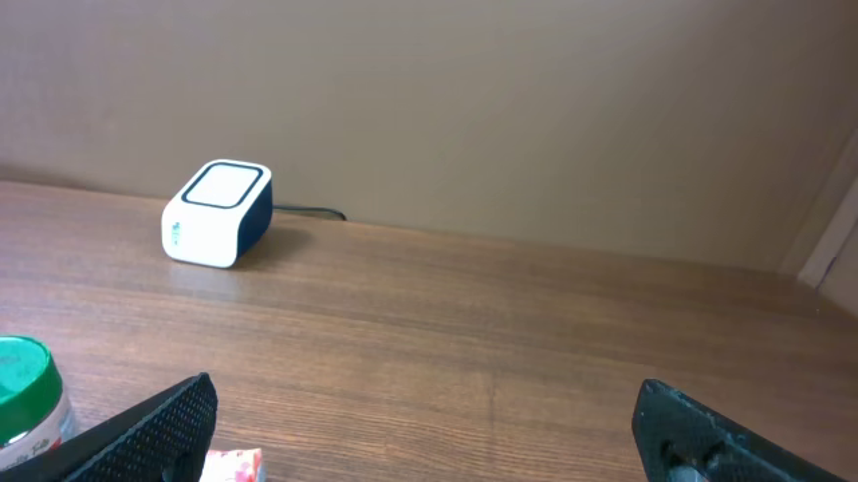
For the TCP to aim directly at the container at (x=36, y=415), the required in-plane correction is 7.6in left and 3.9in down.
Horizontally, the green bottle cap is offset from the gripper to the left.
The along-axis distance from the fingertips to the green bottle cap works out to 3.6in.
